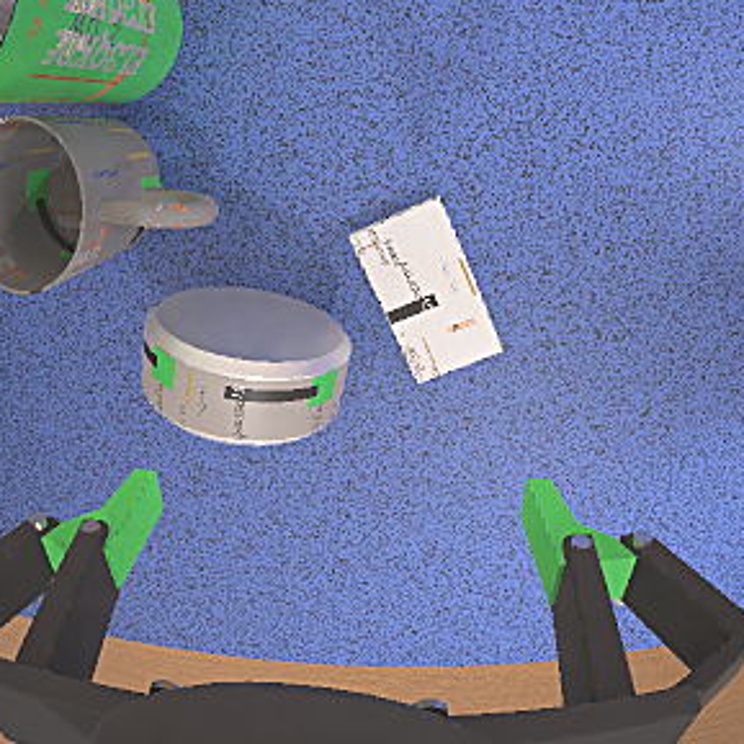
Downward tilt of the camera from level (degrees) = 65
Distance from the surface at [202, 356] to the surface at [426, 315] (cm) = 10
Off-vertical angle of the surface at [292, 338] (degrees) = 0
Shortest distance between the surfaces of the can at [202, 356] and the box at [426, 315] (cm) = 2
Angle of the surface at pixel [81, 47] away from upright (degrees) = 0
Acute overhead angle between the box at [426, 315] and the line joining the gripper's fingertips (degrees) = 65
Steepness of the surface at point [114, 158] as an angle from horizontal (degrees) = 88
